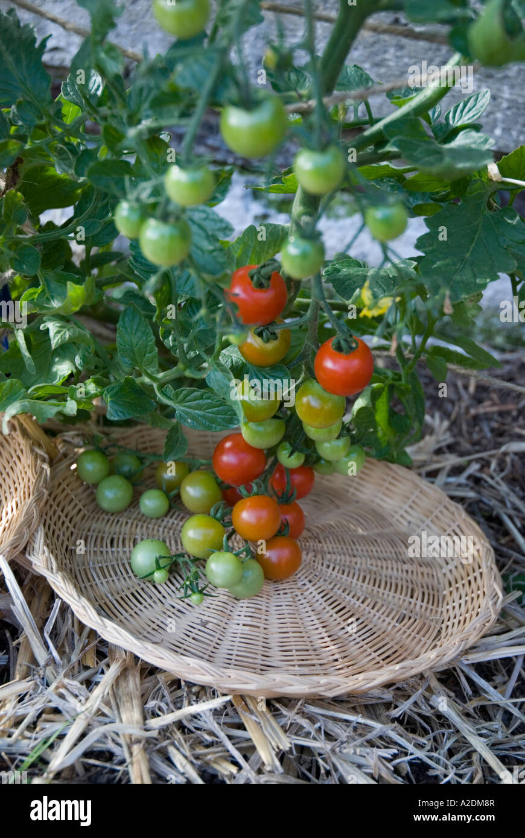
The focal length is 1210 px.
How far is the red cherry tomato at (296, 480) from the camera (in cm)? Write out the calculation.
Edge pixels: (269, 482), (314, 482)
True span ~ 2.7 cm
Span in the image = 314 - 269 = 45 px
Depth = focal length * true span / span in the image = 1210 * 2.7 / 45 = 72.6 cm
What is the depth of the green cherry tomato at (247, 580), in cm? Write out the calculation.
Edge pixels: (255, 559), (237, 599)
True span ~ 2.5 cm
Span in the image = sqrt((255 - 237)**2 + (599 - 559)**2) = 44 px
Depth = focal length * true span / span in the image = 1210 * 2.5 / 44 = 68.8 cm
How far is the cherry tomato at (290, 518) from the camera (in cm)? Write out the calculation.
Edge pixels: (291, 502), (296, 540)
True span ~ 2.3 cm
Span in the image = sqrt((296 - 291)**2 + (540 - 502)**2) = 38 px
Depth = focal length * true span / span in the image = 1210 * 2.3 / 38 = 73.2 cm
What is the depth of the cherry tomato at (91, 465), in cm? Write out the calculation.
Edge pixels: (93, 449), (93, 485)
True span ~ 2.2 cm
Span in the image = 485 - 449 = 36 px
Depth = focal length * true span / span in the image = 1210 * 2.2 / 36 = 73.9 cm
